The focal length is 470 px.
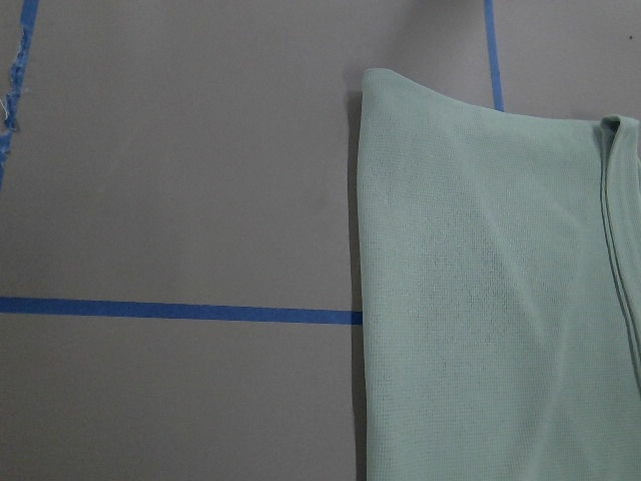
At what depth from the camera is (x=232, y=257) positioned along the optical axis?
333mm

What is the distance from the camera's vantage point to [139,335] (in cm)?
30.4

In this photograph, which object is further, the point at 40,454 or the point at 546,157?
the point at 546,157

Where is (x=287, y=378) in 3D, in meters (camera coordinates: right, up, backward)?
(-0.023, -0.093, -0.321)

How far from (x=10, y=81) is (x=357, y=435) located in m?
0.34

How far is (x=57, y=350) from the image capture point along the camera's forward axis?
0.29 m

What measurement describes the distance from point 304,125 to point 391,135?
73 millimetres

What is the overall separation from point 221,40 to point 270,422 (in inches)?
11.56

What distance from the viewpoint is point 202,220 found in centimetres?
33.4

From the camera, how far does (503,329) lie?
37.3cm

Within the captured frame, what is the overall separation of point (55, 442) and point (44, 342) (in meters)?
0.06

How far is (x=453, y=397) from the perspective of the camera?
346 millimetres

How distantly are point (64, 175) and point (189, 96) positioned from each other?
0.11 metres

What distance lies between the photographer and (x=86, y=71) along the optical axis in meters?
0.34

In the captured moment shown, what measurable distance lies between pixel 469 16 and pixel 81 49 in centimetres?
35.0

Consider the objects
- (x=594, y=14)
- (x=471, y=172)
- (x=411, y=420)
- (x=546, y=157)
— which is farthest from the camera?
(x=594, y=14)

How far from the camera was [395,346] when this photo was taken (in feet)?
1.12

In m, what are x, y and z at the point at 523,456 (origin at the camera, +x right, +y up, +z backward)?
(0.152, -0.160, -0.349)

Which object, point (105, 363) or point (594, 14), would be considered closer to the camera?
point (105, 363)

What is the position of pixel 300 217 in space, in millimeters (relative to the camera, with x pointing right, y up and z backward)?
(-15, 19, -354)

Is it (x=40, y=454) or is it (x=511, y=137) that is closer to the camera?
(x=40, y=454)

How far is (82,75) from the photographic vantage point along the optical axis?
33.8cm

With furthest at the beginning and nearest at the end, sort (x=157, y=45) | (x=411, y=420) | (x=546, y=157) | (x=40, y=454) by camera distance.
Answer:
(x=546, y=157) > (x=157, y=45) > (x=411, y=420) > (x=40, y=454)
